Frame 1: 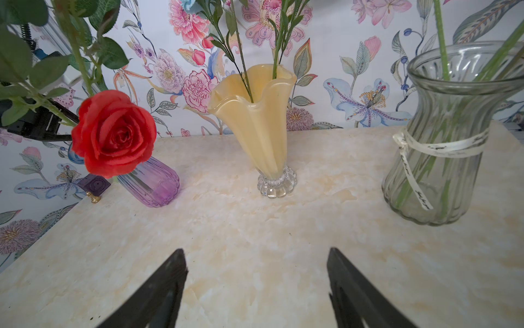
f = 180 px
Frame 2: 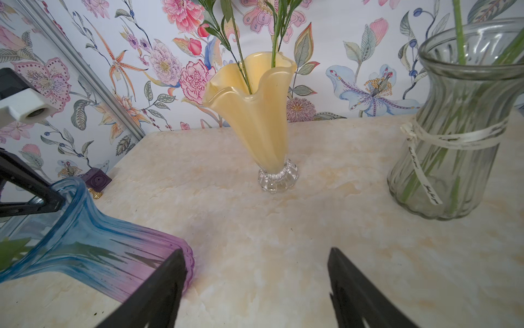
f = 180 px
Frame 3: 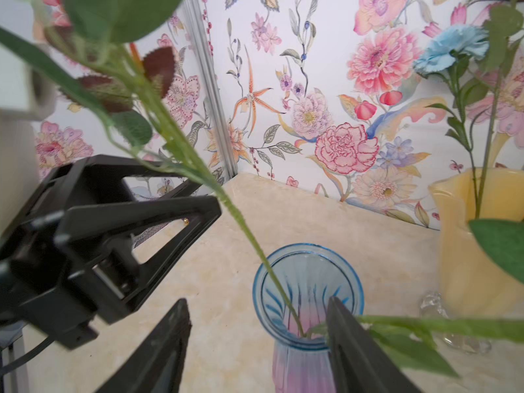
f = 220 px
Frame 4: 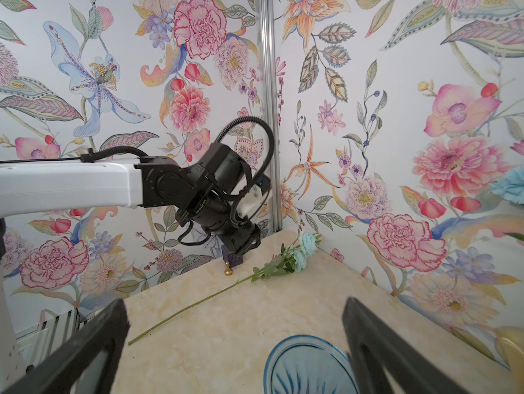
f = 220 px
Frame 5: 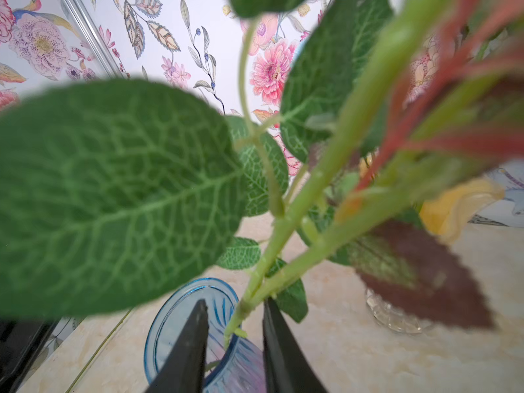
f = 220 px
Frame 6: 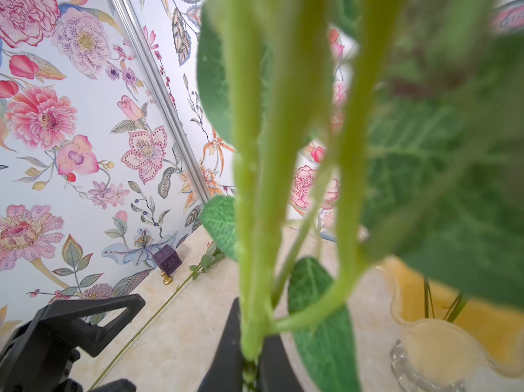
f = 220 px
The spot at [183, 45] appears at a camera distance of 55 cm.
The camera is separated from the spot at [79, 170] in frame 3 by 14 cm.
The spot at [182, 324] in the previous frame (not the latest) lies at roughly 24 cm from the camera.
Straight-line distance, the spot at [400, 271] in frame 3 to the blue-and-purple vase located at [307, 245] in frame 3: 32 cm.
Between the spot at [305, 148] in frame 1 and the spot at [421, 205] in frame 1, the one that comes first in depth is the spot at [421, 205] in frame 1.
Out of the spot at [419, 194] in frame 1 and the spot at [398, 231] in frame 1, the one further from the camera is the spot at [398, 231] in frame 1.
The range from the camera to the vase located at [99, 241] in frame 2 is 21 cm.
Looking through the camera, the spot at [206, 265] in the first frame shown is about 34 cm away.
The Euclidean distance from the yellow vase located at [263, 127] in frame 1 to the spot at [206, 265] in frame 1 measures 26 cm.
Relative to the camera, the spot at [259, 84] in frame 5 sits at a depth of 48 cm.
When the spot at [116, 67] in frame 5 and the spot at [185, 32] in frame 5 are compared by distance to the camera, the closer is the spot at [185, 32] in frame 5.
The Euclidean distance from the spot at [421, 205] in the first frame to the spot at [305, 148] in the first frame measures 26 cm.
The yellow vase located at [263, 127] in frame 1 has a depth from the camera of 28 cm.
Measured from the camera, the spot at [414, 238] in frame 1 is 28 cm away.
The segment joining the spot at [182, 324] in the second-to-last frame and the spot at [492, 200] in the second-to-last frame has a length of 32 cm.
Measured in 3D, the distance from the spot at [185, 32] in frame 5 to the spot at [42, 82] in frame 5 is 41 cm.
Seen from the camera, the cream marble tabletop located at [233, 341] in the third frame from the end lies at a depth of 52 cm.
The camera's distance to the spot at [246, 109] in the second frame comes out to 25 cm.
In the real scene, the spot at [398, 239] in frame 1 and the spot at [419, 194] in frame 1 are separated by 8 cm, point to point.
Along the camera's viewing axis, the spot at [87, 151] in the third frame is 53 cm out.
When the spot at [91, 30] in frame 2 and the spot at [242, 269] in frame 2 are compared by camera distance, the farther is the spot at [91, 30] in frame 2.
